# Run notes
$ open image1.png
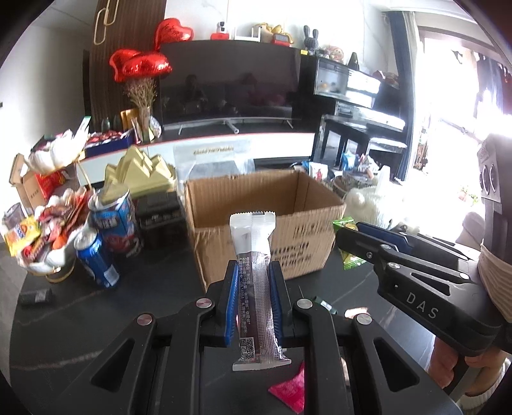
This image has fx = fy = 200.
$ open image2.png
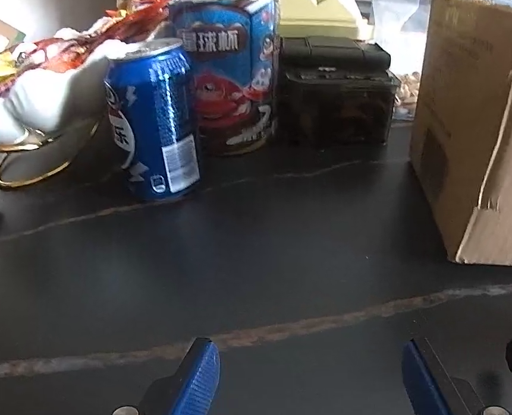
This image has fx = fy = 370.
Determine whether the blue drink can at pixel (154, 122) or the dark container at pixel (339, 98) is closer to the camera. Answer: blue drink can
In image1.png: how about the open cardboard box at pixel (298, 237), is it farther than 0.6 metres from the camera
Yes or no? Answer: No.
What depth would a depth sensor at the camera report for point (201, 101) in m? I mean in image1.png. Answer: 1.341
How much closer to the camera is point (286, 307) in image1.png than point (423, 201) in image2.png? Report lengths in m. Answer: 0.186
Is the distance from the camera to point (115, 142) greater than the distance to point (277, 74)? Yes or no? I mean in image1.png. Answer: No.
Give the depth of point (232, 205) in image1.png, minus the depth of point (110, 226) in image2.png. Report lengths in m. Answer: 0.131
